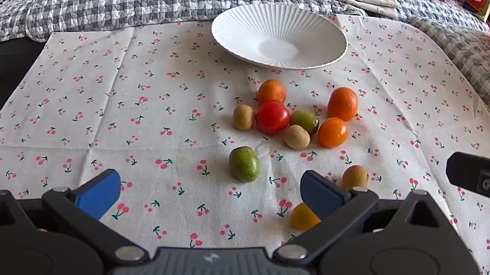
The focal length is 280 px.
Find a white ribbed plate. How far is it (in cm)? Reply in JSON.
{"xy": [279, 36], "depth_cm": 46.4}
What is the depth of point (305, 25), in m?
0.458
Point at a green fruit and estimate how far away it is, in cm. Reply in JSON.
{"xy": [244, 161], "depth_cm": 25.4}
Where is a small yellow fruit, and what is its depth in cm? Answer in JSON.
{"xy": [244, 116], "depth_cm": 30.3}
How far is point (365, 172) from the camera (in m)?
0.237
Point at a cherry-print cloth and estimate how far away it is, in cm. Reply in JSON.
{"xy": [143, 103], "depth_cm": 35.7}
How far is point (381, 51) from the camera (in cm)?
43.6
